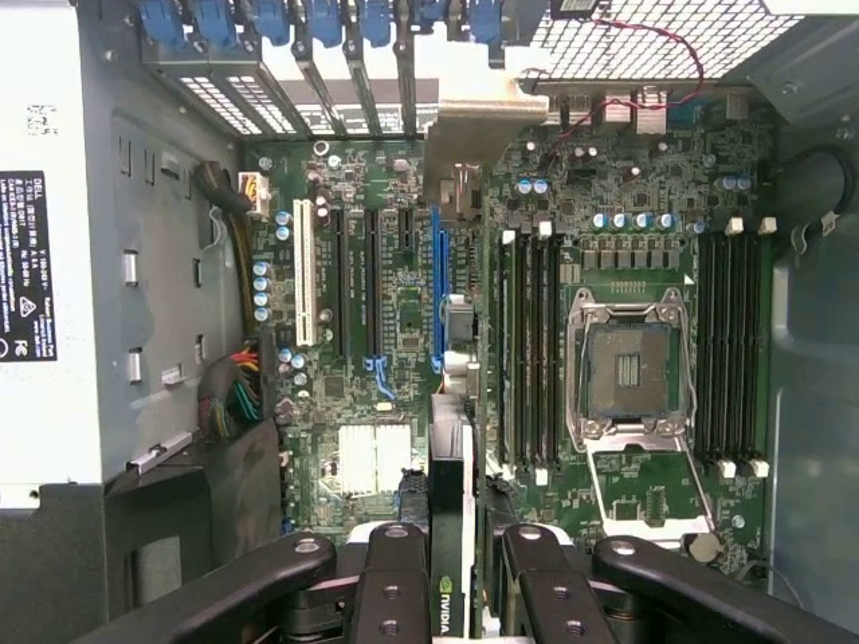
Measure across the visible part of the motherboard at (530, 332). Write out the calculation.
True size ≈ 31.3 cm
Opposite edges: (259, 326), (766, 338)
Apparent size = sqrt((766 - 259)^2 + (338 - 326)^2) = 507 px
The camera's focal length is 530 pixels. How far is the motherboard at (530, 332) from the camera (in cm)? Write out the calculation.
Depth = focal length * true size / apparent size = 530 * 31.3 / 507 = 32.7 cm
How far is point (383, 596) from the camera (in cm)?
8.2
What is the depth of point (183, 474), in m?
0.207
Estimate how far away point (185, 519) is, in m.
0.208
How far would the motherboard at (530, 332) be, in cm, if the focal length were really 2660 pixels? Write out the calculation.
Depth = focal length * true size / apparent size = 2660 * 31.3 / 507 = 164.2 cm
